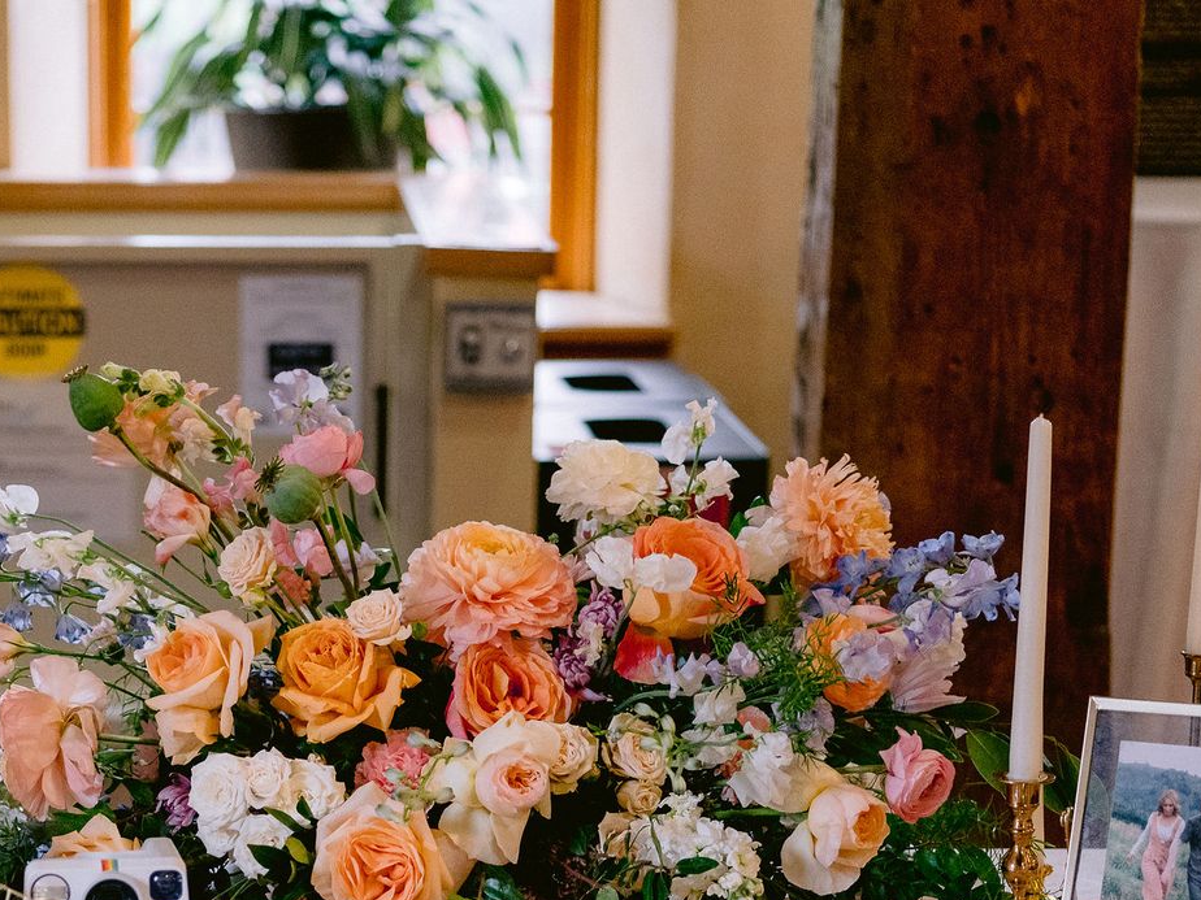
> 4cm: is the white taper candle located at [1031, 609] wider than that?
no
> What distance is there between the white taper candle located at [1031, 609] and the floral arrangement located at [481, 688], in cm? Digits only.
41.1
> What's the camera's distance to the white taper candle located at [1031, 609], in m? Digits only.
2.313
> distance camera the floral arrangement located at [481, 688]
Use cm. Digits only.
233.4
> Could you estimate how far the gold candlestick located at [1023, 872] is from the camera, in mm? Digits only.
2376
